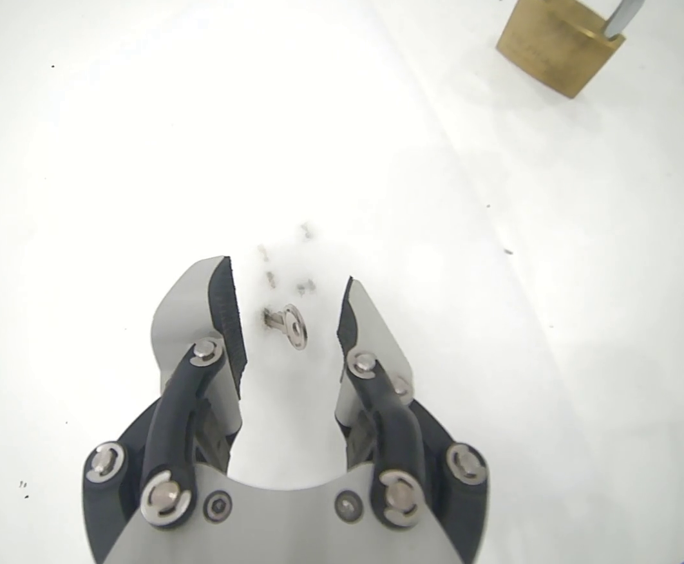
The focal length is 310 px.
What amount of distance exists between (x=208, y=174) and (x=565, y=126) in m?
0.18

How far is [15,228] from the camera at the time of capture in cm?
16.3

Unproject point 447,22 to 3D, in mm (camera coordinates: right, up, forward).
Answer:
(54, 133, 162)

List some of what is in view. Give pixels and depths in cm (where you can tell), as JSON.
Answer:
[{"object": "brass padlock", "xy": [560, 36], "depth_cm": 13.3}, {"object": "small silver key", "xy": [290, 325]}]

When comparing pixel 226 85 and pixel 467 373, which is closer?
pixel 467 373

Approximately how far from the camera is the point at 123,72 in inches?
6.68

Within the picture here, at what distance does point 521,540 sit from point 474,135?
0.604 ft

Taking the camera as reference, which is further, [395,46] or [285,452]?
[395,46]

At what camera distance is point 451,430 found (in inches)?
5.48

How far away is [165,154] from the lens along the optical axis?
6.37 inches

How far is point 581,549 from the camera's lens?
13.4 centimetres

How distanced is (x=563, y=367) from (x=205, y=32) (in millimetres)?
257

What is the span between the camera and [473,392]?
0.465ft

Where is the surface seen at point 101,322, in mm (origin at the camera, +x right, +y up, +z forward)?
(-135, -23, 154)

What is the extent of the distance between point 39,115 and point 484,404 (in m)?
0.31

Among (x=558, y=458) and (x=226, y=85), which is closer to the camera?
(x=558, y=458)

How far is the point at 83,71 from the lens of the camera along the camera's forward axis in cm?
17.2

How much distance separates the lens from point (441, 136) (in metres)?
0.15
